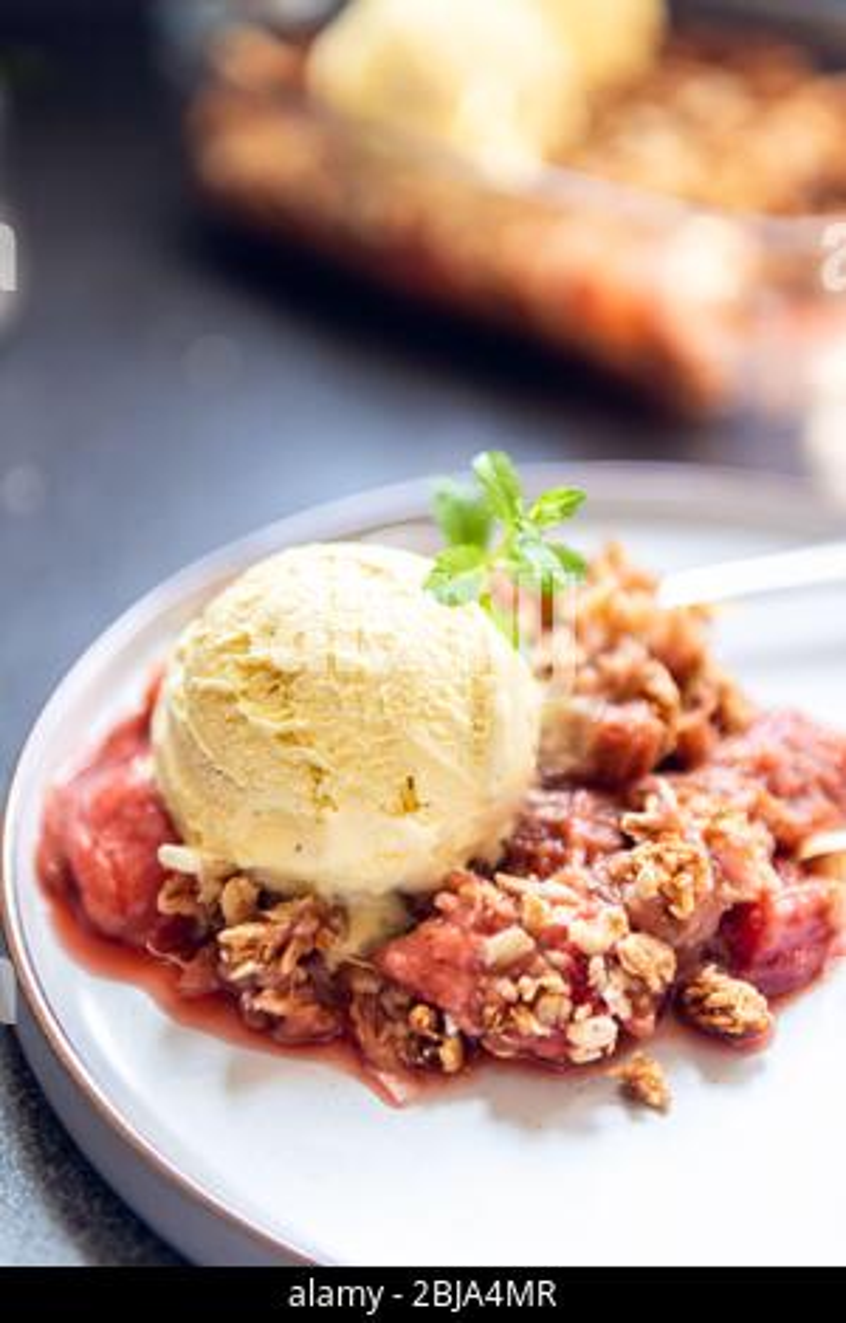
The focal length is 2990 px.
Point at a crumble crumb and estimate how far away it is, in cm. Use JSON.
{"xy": [726, 1005], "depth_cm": 40.9}
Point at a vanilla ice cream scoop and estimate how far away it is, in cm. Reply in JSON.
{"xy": [345, 726], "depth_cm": 41.1}
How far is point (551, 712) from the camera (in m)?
0.438
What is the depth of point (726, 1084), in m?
0.406
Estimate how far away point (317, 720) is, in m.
0.411
